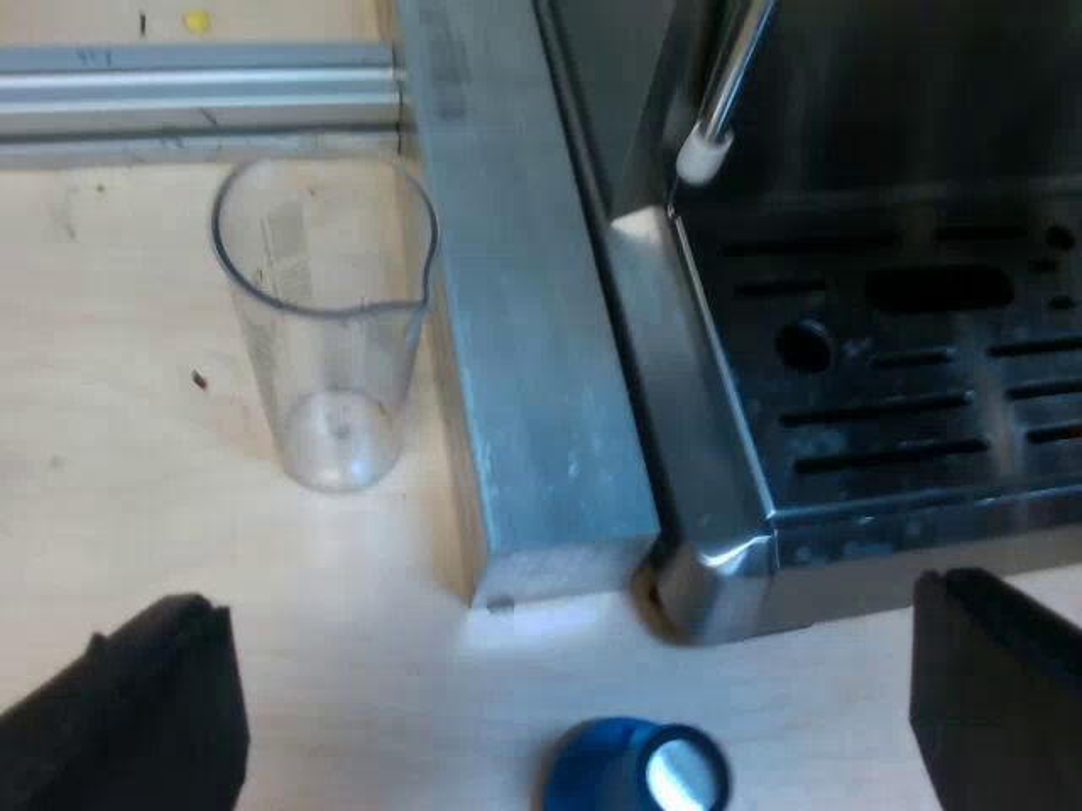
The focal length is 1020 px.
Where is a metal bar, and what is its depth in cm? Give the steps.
Pixel: (533, 372)
Edge pixels: (448, 304), (601, 284)
Size in the image = √((601 - 448)² + (304 - 284)²) = 154 px
Physical size ≈ 4.9 cm
Depth = focal length × physical size / size in the image = 1020 × 4.9 / 154 = 32.5 cm
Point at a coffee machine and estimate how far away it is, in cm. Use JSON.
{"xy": [879, 389], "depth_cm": 31.8}
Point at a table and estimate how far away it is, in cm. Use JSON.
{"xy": [102, 440], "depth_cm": 32.9}
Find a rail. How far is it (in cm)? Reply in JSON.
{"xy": [186, 85], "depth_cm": 36.1}
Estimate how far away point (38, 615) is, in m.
0.302
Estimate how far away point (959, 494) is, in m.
0.307
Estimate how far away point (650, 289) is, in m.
0.326
